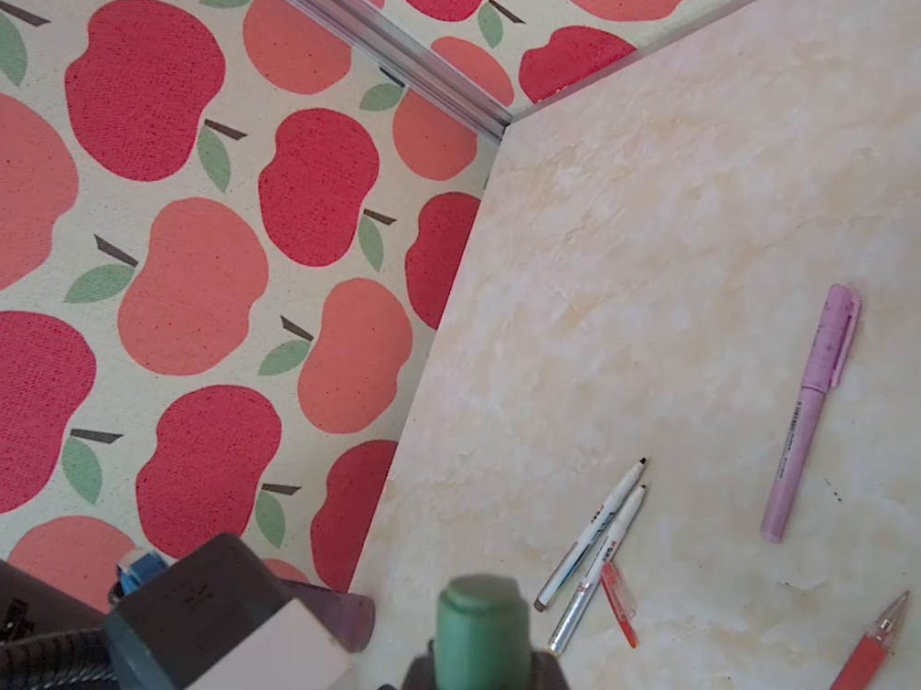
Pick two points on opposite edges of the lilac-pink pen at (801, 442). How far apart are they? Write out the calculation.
Physical span ≈ 13.6 cm
Edge pixels: (772, 542), (848, 289)
Span in the image = √((848 − 772)² + (542 − 289)²) = 264 px
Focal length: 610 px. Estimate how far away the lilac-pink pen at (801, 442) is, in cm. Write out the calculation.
Distance = focal length × physical span / span in the image = 610 × 13.6 / 264 = 31.4 cm
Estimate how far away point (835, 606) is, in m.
0.30
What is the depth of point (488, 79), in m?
0.81
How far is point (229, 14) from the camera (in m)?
0.70
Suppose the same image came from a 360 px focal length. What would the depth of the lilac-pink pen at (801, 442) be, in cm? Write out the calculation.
Distance = focal length × physical span / span in the image = 360 × 13.6 / 264 = 18.5 cm
